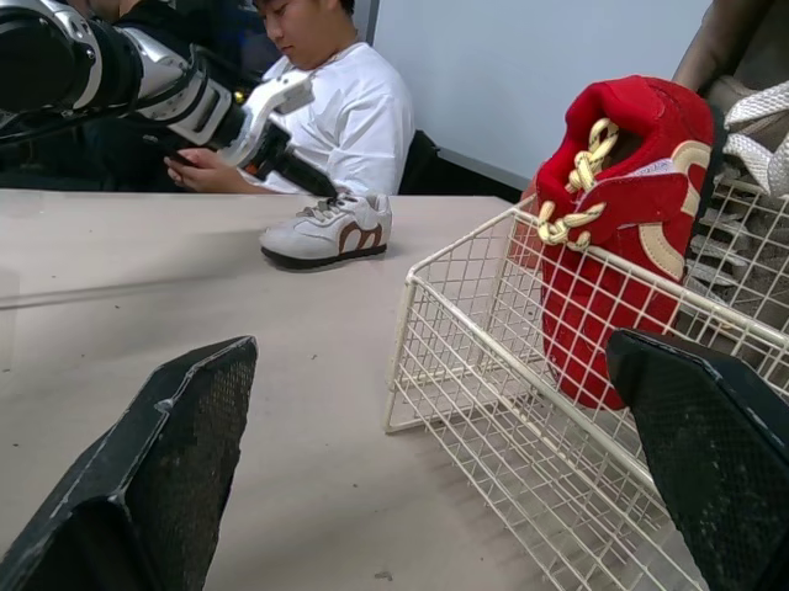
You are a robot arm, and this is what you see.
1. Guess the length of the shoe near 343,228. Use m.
about 0.142 metres
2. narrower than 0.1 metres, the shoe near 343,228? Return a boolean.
true
